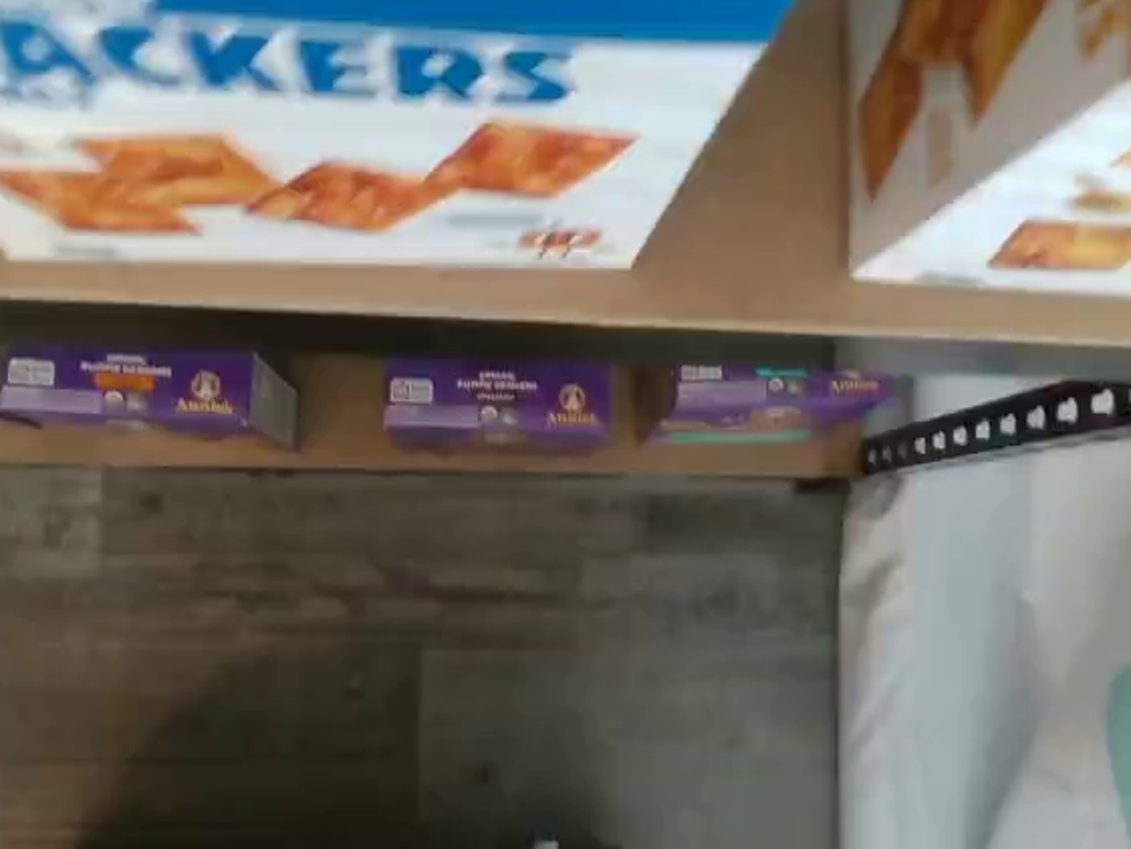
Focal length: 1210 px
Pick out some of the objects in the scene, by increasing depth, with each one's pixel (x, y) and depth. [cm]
- purple snack box: [541, 406], 74.3 cm
- purple snack box: [690, 404], 76.6 cm

